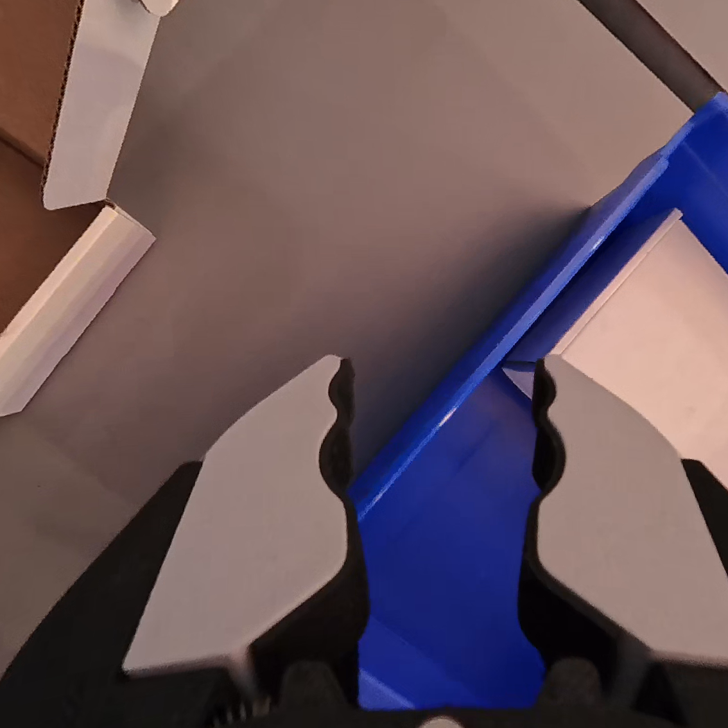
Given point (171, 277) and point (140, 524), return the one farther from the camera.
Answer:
point (171, 277)
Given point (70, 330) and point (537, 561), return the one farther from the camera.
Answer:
point (70, 330)
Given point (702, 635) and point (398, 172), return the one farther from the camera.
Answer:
point (398, 172)
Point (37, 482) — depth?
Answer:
27.9 centimeters
